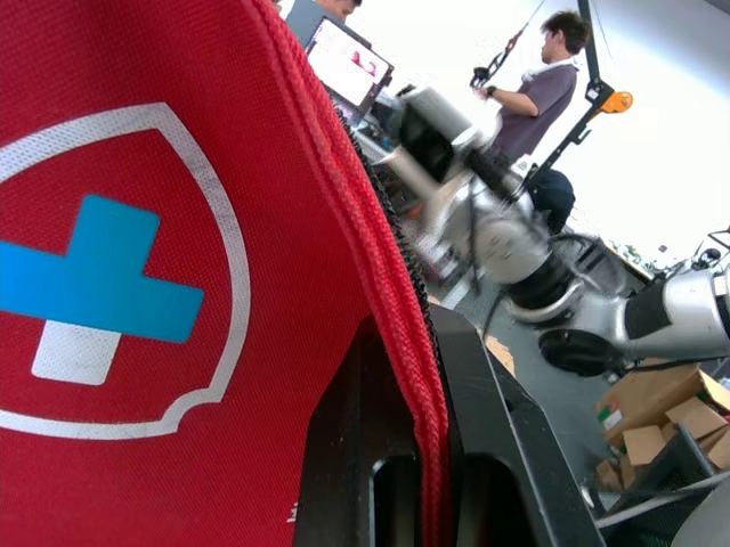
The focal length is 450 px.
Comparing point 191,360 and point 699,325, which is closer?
point 191,360

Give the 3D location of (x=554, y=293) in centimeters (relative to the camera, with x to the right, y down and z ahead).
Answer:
(15.6, 1.4, 37.3)

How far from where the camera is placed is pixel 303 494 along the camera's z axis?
0.057 m

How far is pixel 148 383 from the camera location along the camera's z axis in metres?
0.123

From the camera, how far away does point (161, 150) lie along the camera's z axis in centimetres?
9.2

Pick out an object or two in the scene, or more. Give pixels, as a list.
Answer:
- person (536, 97)

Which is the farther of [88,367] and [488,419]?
[88,367]

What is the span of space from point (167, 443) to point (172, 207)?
0.073 metres

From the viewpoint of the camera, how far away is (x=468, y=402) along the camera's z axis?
6.1 centimetres

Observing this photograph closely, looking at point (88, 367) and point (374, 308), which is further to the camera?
point (88, 367)

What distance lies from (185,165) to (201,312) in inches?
1.50

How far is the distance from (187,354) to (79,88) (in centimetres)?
6.9

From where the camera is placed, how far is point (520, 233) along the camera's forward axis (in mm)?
350

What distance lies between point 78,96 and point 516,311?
364mm

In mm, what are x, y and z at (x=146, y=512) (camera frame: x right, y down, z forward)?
(-69, 73, 136)

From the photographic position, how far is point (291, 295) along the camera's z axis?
0.352 ft

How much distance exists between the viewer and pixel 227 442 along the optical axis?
0.415ft

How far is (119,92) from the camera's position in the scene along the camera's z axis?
0.085 metres
